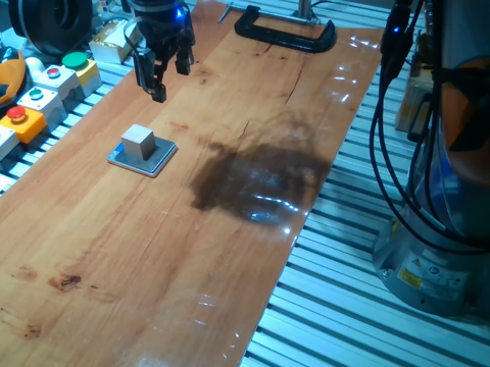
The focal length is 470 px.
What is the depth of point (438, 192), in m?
0.68
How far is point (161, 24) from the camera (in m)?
0.71
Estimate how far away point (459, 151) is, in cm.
51.4
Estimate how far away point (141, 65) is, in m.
0.74
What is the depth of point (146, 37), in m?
0.74
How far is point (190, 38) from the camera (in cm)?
82.5
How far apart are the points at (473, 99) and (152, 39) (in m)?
0.47
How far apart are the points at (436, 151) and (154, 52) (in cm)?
44.6
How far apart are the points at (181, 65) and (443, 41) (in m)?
0.48
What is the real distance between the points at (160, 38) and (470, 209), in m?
0.52
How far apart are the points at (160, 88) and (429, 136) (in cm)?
43.5
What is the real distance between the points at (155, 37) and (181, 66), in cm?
13.3
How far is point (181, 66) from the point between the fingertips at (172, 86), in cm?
4.4
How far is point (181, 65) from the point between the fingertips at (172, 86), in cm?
4.5
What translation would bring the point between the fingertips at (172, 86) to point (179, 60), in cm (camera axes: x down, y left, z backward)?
-4.8, -1.2, -0.7
